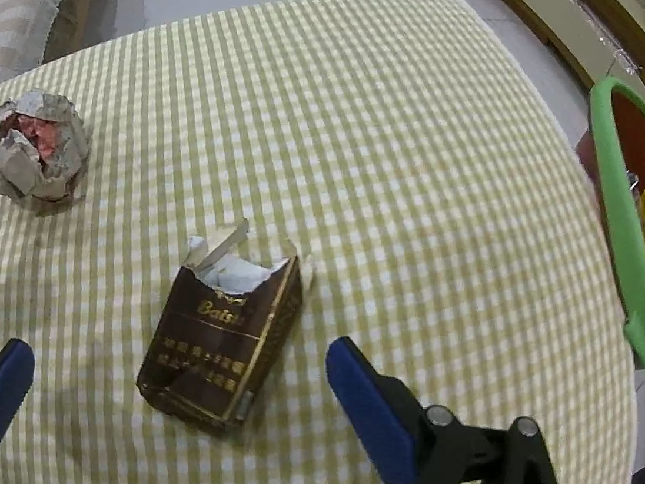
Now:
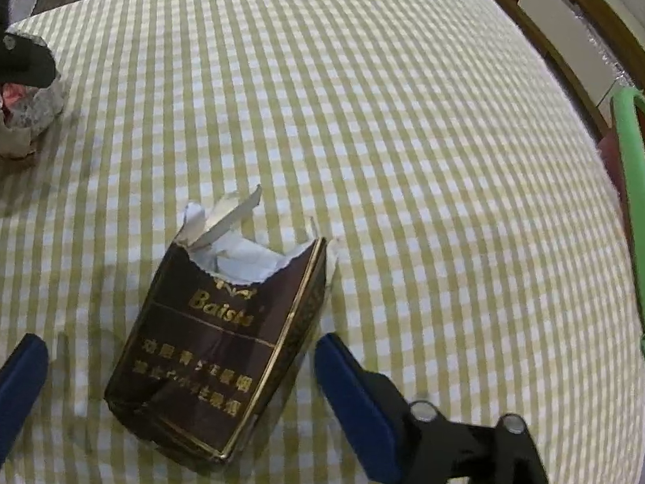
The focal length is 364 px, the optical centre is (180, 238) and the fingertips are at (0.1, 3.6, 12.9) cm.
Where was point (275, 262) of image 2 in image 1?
[261, 276]
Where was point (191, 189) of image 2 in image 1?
[198, 221]
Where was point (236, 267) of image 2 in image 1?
[233, 281]
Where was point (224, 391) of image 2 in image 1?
[224, 373]
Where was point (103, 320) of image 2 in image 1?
[133, 326]
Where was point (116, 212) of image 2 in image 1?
[139, 241]
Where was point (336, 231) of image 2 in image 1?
[316, 247]
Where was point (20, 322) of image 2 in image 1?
[67, 331]
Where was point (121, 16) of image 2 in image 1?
[131, 63]
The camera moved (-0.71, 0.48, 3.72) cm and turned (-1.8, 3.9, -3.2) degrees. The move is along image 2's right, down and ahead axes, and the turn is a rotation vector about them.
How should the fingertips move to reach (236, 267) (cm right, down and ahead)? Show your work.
In image 1: (233, 281)
Lens distortion: small
With the camera's turn undone = (233, 281) rotated by (1.8, -3.9, 3.2) degrees = (206, 271)
Shift in x = 206 - 236 = -30 px
Pixels from centre = 206 - 180 = 26 px
Depth = (focal length * move right - pixels from centre * move ahead) / shift = (364 * (-0.71) - 26 * 3.72) / (-30) = (-258.44 - 96.72) / (-30) = -355.16 / (-30) = 11.8 cm
Right of the camera = (x - centre x) * depth / focal length = (236 - 180) * 11.8 / 364 = 1.8 cm
Down from the camera = (y - centre y) * depth / focal length = (267 - 238) * 11.8 / 364 = 0.9 cm
Offset = (right, down, depth) - fingertips = (1.8, 0.9, 11.8) - (0.1, 3.6, 12.9) = (1.7, -2.7, -1.1) cm
If I closed now, would that point be between the fingertips? no
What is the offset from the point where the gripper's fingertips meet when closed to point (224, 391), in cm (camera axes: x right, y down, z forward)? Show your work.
In image 1: (224, 373)
Lens distortion: small
With the camera's turn undone = (224, 373) rotated by (1.8, -3.9, 3.2) degrees = (192, 361)
Shift in x = 192 - 224 = -32 px
Pixels from centre = 192 - 180 = 12 px
Depth = (focal length * move right - pixels from centre * move ahead) / shift = (364 * (-0.71) - 12 * 3.72) / (-32) = (-258.44 - 44.64) / (-32) = -303.08 / (-32) = 9.5 cm
Right of the camera ~ 1.2 cm
Down from the camera ~ 4.3 cm
Offset = (right, down, depth) - fingertips = (1.2, 4.3, 9.5) - (0.1, 3.6, 12.9) = (1.1, 0.7, -3.4) cm
If I closed now, would that point be between the fingertips? maybe
